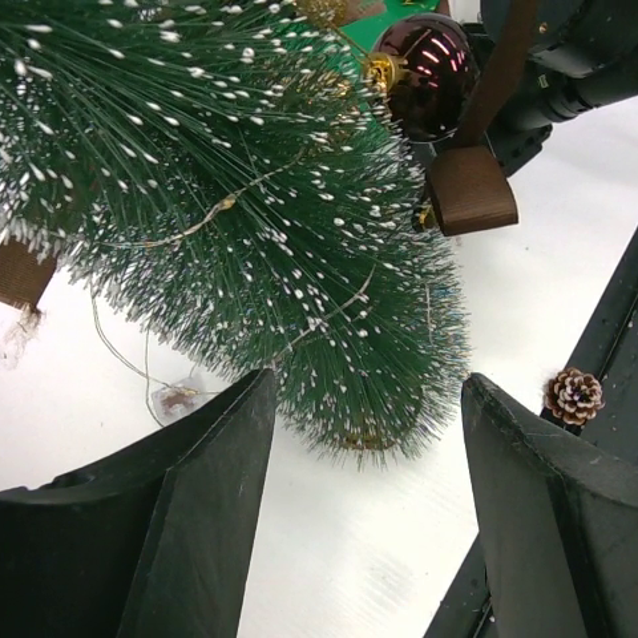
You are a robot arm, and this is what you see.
Operator: Suppose the picture is drawn on a screen starting at its top row. Which shows up first, the dark red bauble or the pinecone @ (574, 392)?
A: the pinecone
B: the dark red bauble
Robot: B
Operator: Switching this landscape shot to portrait by rotating it 90 degrees to the left, is the pinecone above or below the dark red bauble?
A: below
B: above
Robot: B
Operator: If a vertical crop line were drawn between the dark red bauble and the pinecone, which side, left or right, should you keep to retain the dark red bauble?
A: right
B: left
Robot: B
Operator: Would a stick that only spans the distance from the camera to the dark red bauble be long enough to touch the pinecone from the camera?
A: yes
B: no
Robot: B
Operator: To bring the camera into contact with one of the dark red bauble or the pinecone, which needs more travel?
A: the dark red bauble
B: the pinecone
Robot: B
